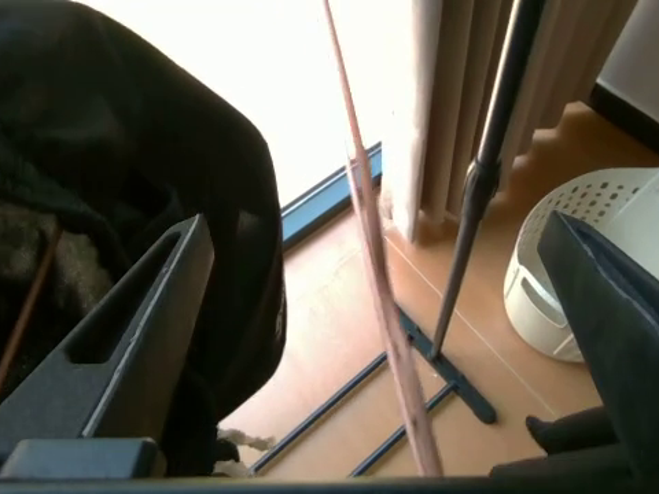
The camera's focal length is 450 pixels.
**Question:** Estimate depth: pixel <346, 340>.
(1) 1.96 m
(2) 0.75 m
(3) 1.21 m
**Answer:** 3

**Question:** Estimate the distance from the camera to pixel <280, 124>.
(1) 1.12 m
(2) 1.81 m
**Answer:** 1

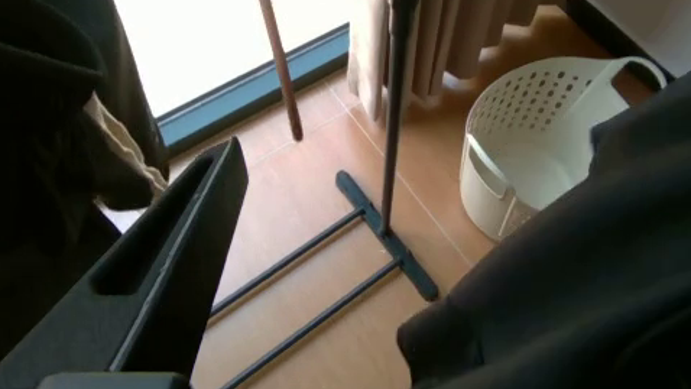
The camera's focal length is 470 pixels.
**Question:** Estimate depth: pixel <320, 36>.
(1) 0.71 m
(2) 1.39 m
**Answer:** 2

**Question:** Estimate the distance from the camera to pixel <545, 29>.
(1) 0.41 m
(2) 1.49 m
(3) 0.78 m
**Answer:** 2

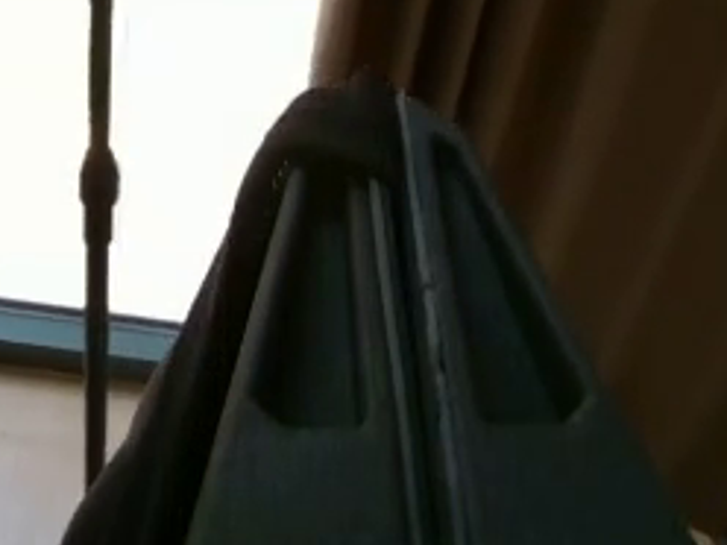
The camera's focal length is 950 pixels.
**Question:** Estimate depth: pixel <570, 282>.
(1) 0.69 m
(2) 1.30 m
(3) 0.20 m
(4) 0.37 m
**Answer:** 2

**Question:** Estimate the distance from the camera to pixel <587, 101>.
(1) 1.59 m
(2) 1.12 m
**Answer:** 2

